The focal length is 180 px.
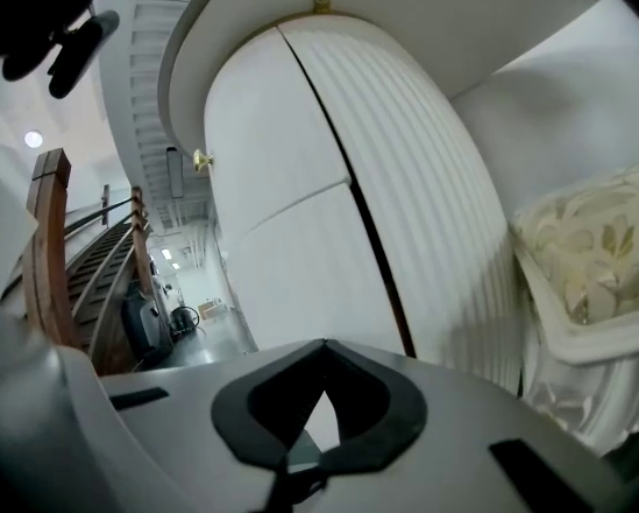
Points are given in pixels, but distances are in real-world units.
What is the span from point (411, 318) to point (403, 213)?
64 millimetres

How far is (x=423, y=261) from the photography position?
0.318ft

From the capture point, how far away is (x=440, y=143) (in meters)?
0.103

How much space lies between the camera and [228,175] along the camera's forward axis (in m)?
0.154

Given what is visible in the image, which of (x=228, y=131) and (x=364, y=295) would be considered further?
(x=228, y=131)

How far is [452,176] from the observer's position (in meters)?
0.101

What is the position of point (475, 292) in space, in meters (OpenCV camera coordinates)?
(0.106, 0.025, 0.095)

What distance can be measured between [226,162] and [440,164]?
0.187 metres

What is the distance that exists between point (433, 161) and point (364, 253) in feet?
0.274

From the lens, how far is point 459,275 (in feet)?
0.312

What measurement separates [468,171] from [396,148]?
70 millimetres

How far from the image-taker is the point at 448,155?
0.338 feet

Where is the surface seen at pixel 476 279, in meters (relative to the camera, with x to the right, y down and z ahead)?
(0.107, 0.016, 0.095)

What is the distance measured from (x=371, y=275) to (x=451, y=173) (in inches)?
3.79

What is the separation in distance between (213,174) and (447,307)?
263 millimetres

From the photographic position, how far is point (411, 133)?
0.098m

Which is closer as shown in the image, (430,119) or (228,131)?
(430,119)

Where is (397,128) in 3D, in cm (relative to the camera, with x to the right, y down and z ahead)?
(5.2, -8.7, 9.8)

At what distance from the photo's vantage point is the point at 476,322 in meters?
0.094

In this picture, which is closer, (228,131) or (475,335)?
(475,335)

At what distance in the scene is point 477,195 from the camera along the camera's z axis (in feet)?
0.343
